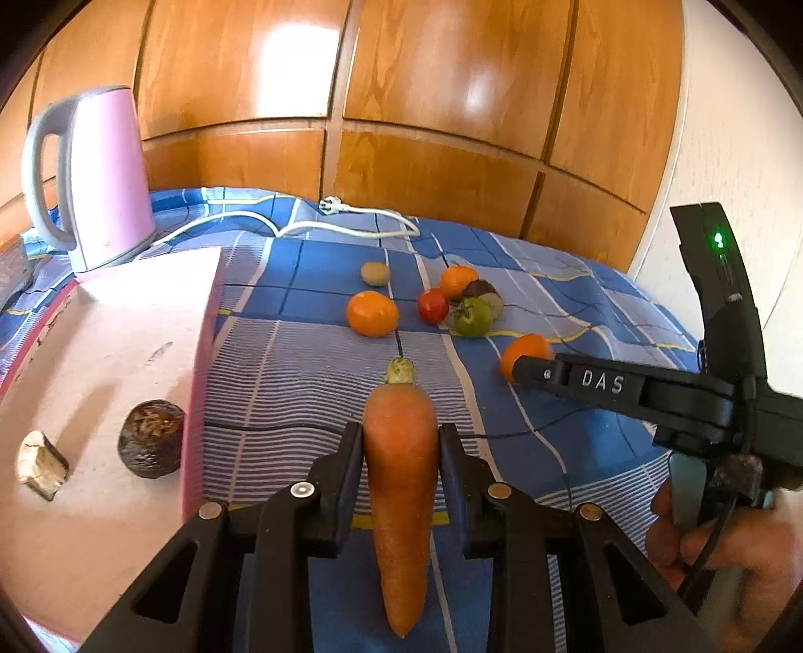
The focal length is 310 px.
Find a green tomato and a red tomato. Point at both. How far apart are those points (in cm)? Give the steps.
Green tomato: pixel (472, 316), depth ≈ 24.3 cm
Red tomato: pixel (433, 305), depth ≈ 25.4 cm
Offset in the image plane ≈ 3.2 cm
Depth offset = 25.4 − 24.3 = 1.1 cm
Total distance = √(offset in the image plane² + depth offset²) = √(3.2² + 1.1²) = 3.4 cm
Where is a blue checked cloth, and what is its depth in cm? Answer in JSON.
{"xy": [291, 375], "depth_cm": 18.4}
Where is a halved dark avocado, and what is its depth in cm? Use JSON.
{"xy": [149, 443], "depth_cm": 9.7}
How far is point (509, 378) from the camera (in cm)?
21.3
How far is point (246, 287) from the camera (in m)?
0.255
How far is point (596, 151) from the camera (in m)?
0.439
